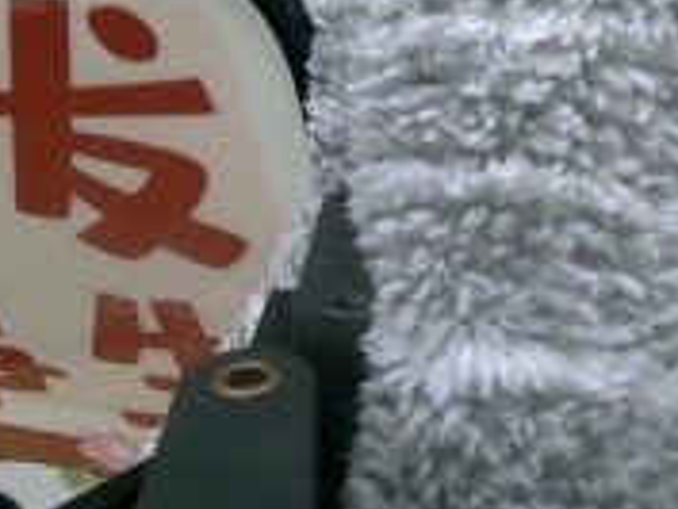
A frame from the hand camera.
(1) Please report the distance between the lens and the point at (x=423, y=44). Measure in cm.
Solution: 7.0 centimeters.
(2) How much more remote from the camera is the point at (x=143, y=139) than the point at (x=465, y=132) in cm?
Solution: 5.3 centimeters.
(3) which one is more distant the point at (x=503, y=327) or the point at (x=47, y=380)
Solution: The point at (x=47, y=380).
